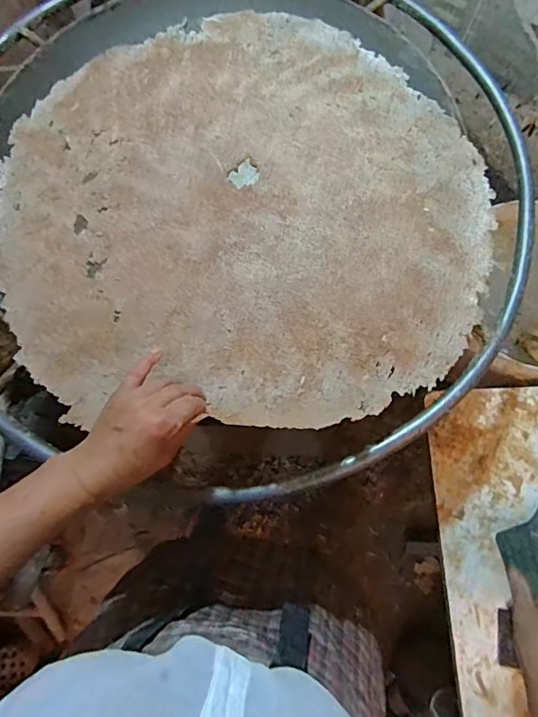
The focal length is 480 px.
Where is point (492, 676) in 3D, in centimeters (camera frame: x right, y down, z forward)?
(28.0, 38.7, 64.3)

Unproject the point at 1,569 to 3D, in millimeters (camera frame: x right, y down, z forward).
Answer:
(-195, 149, 379)

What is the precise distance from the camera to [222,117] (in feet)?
1.985

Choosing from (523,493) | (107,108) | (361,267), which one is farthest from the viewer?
(523,493)

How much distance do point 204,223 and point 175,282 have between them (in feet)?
0.270

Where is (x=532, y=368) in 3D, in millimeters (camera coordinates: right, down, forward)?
(395, 8, 707)

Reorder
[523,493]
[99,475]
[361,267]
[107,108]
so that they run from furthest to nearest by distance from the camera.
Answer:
[523,493], [107,108], [361,267], [99,475]

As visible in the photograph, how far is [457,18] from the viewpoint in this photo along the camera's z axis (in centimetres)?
76.5

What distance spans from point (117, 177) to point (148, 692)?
526 mm

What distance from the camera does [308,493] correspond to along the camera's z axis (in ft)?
4.442

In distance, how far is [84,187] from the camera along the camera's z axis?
0.594m

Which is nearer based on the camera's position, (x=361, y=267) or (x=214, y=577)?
(x=361, y=267)

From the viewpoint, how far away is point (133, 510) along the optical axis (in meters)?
1.375

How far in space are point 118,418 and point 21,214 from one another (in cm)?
34.0

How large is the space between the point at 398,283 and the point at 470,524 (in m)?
0.359

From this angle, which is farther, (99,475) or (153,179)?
(153,179)

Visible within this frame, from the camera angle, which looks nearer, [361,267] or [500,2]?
[361,267]

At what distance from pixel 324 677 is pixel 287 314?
15.13 inches

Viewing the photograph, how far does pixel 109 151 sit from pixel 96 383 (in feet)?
0.984

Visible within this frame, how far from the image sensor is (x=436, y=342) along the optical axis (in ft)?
1.745

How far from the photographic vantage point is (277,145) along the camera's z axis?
0.590 meters

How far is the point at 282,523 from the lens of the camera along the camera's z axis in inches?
51.20

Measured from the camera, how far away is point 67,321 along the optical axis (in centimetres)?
55.9
